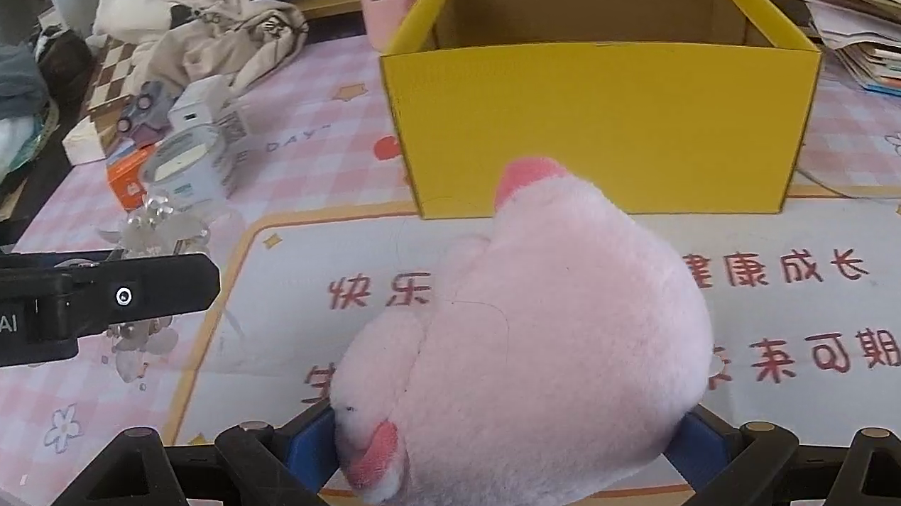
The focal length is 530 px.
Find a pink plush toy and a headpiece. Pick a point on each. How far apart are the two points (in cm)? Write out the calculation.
Pink plush toy: pixel (537, 360), depth ≈ 10.6 cm
Headpiece: pixel (146, 233), depth ≈ 16.2 cm
Gap across the image ≈ 14.0 cm
Depth gap = 16.2 − 10.6 = 5.6 cm
Total distance = √(gap across the image² + depth gap²) = √(14.0² + 5.6²) = 15.1 cm
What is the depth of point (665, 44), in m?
0.244
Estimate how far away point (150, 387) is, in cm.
27.7
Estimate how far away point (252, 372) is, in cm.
27.9
